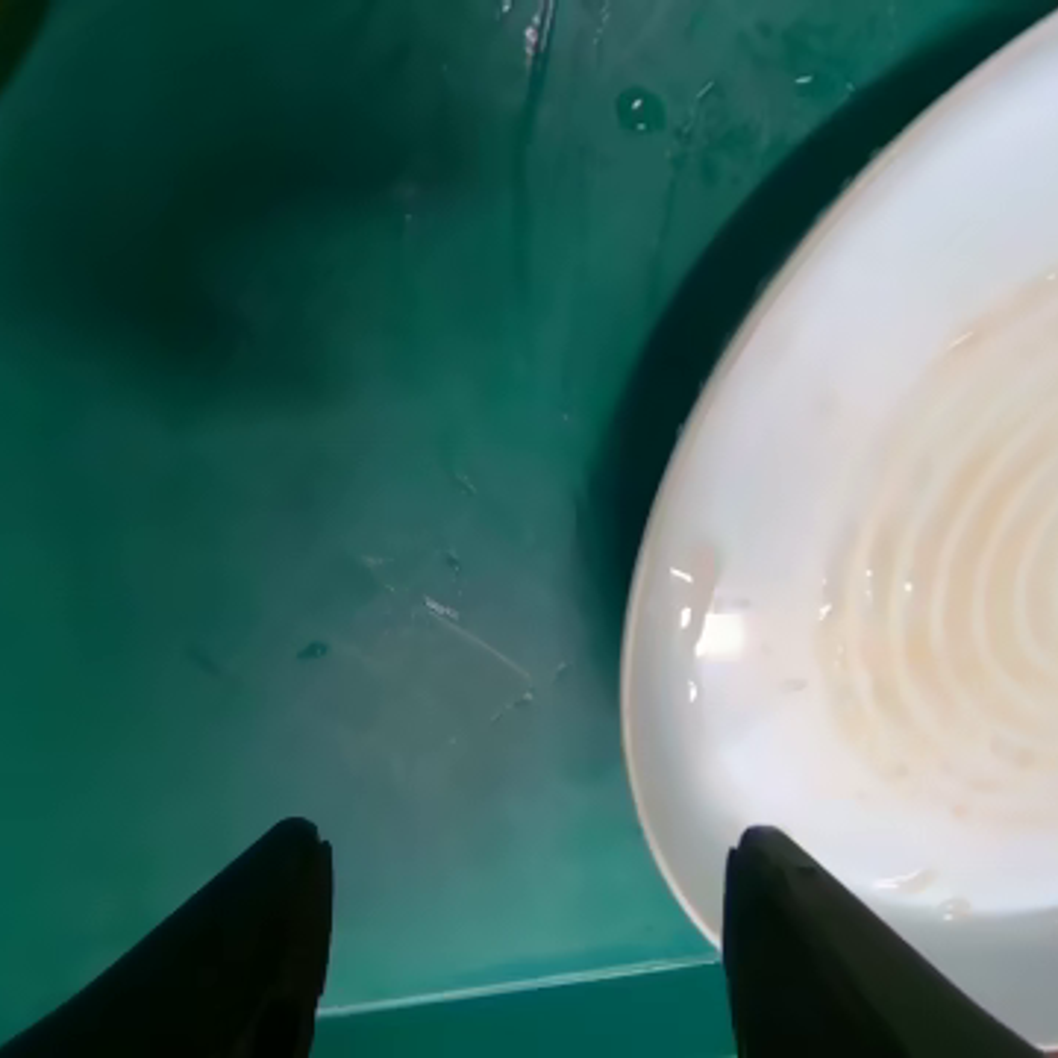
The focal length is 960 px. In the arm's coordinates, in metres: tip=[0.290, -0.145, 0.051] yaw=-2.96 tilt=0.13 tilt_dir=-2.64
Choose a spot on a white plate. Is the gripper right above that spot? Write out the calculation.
White plate: pixel (1044, 650)
Going straight down, the gripper lands at: (477, 605)
Gap right in the picture ≈ 0.095 m
Gap up in the picture ≈ -0.013 m
Picture right, in the arm's axes = (cos(yaw), sin(yaw)) = (cos(-2.96), sin(-2.96)) = (-0.984, -0.181)
Picture up, in the arm's axes = (-sin(yaw), cos(yaw)) = (0.181, -0.984)
Move = gap right × picture right + gap up × picture up = 0.095 × (-0.984, -0.181) + (-0.013) × (0.181, -0.984) = (-0.096, -0.004) m
Goal = tip + move = (0.290, -0.145) + (-0.096, -0.004) = (0.194, -0.149) m
Distance to move = √((-0.096)² + (-0.004)²) = 0.096 m
Lined up (within 0.02 m)? 0.096 ≥ 0.02, so no
